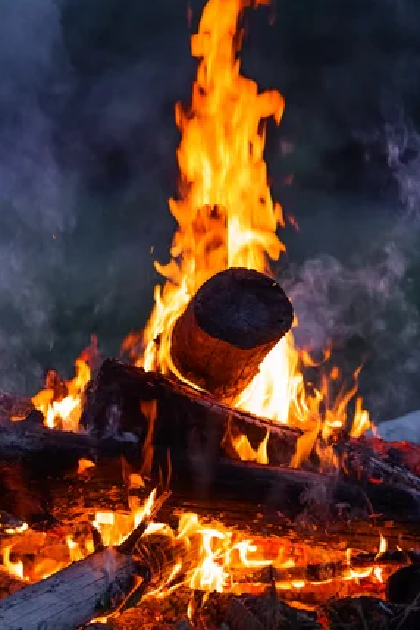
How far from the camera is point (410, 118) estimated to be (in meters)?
15.7

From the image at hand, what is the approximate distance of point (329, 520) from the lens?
194 inches

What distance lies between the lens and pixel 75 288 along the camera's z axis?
1353 centimetres

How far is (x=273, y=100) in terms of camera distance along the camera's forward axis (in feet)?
23.1

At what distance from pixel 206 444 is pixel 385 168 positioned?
1241 centimetres

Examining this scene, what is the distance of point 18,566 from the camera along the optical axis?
5724mm

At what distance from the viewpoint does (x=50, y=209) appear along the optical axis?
13.9 meters

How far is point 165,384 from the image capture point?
16.6 feet

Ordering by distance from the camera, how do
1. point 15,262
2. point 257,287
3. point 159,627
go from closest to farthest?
point 159,627, point 257,287, point 15,262

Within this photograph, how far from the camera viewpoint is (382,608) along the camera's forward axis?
4.09 meters

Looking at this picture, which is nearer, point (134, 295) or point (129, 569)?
point (129, 569)

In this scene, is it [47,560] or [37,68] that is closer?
[47,560]

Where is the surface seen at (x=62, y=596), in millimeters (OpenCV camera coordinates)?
(-800, 1529, 4275)

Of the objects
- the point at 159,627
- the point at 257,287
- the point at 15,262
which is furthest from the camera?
the point at 15,262

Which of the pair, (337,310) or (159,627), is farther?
(337,310)

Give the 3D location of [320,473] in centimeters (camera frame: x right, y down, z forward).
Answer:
(71, 102, 505)

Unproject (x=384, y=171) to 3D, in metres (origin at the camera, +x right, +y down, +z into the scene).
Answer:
(3.59, -2.97, 16.18)

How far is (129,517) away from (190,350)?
3.95ft

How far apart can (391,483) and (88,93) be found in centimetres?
1158

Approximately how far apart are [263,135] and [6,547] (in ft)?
13.6

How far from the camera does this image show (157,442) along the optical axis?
4.90 meters

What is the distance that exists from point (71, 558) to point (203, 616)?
1.40 metres

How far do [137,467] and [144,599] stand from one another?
88 centimetres
